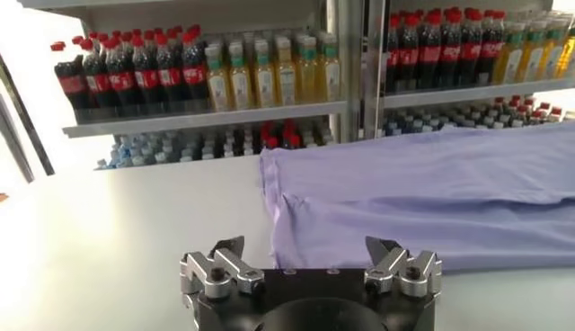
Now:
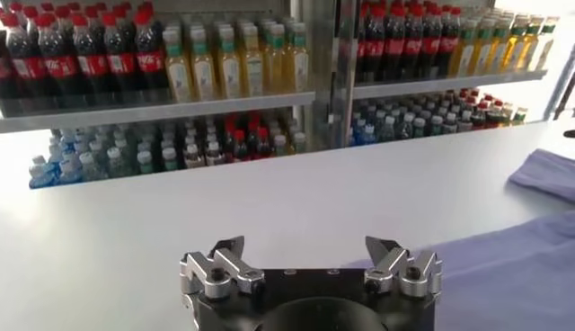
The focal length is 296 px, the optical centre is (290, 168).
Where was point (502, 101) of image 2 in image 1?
[562, 109]
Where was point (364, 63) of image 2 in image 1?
[397, 71]
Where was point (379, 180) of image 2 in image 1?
[383, 173]
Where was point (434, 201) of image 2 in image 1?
[436, 192]
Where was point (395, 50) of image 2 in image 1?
[431, 58]
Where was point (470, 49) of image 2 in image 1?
[518, 54]
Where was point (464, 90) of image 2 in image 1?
[515, 98]
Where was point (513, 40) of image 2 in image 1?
[571, 41]
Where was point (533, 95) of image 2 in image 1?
out of view
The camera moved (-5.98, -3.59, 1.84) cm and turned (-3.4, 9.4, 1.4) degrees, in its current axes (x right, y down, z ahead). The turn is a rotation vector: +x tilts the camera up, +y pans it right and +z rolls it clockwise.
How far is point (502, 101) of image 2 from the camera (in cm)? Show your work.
Same point in image 1: (562, 109)
Lens distortion: small
Corrected for the turn = (562, 109) rotated by (3.4, -9.4, -1.4) degrees = (485, 93)
Parallax in x = 485 − 502 = -17 px
Pixels from centre = 485 − 290 = 195 px
Depth = (focal length × move right − pixels from centre × move ahead) ÷ parallax = (296 × (-5.98) − 195 × 1.84) ÷ (-17) = (-1770.08 − 358.8) ÷ (-17) = -2128.88 ÷ (-17) = 125.2 cm
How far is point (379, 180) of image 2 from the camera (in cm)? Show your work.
Same point in image 1: (383, 173)
Lens distortion: small
Corrected for the turn = (383, 173) rotated by (3.4, -9.4, -1.4) degrees = (332, 154)
Parallax in x = 332 − 379 = -47 px
Pixels from centre = 332 − 290 = 42 px
Depth = (focal length × move right − pixels from centre × move ahead) ÷ parallax = (296 × (-5.98) − 42 × 1.84) ÷ (-47) = (-1770.08 − 77.28) ÷ (-47) = -1847.36 ÷ (-47) = 39.3 cm
